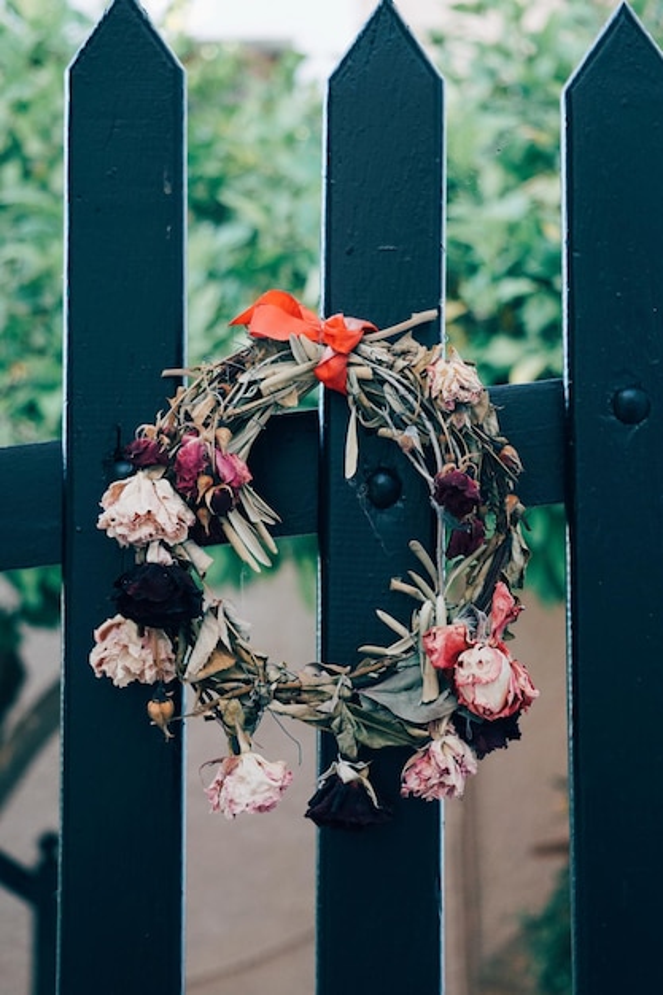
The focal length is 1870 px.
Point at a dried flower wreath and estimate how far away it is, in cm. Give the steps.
Pixel: (220, 501)
Endpoints: (272, 291), (372, 820)
Apparent size = √((372 - 272)² + (820 - 291)²) = 538 px
Physical size ≈ 34.1 cm
Depth = focal length · physical size / apparent size = 1870 · 34.1 / 538 = 118.5 cm
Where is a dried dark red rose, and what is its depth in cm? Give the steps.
Pixel: (158, 596)
Endpoints: (115, 587), (201, 604)
Apparent size = √((201 - 115)² + (604 - 587)²) = 88 px
Physical size ≈ 5.3 cm
Depth = focal length · physical size / apparent size = 1870 · 5.3 / 88 = 112.6 cm
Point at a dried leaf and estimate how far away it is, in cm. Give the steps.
Pixel: (409, 696)
Endpoints: (361, 689), (452, 711)
Apparent size = √((452 - 361)² + (711 - 689)²) = 94 px
Physical size ≈ 5.9 cm
Depth = focal length · physical size / apparent size = 1870 · 5.9 / 94 = 117.4 cm
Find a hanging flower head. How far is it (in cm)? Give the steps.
Pixel: (484, 662)
Endpoints: (463, 623), (503, 717)
Apparent size = √((503 - 463)² + (717 - 623)²) = 102 px
Physical size ≈ 6.3 cm
Depth = focal length · physical size / apparent size = 1870 · 6.3 / 102 = 115.5 cm
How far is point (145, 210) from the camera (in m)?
1.262
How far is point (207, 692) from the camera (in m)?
1.188
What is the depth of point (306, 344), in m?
1.206
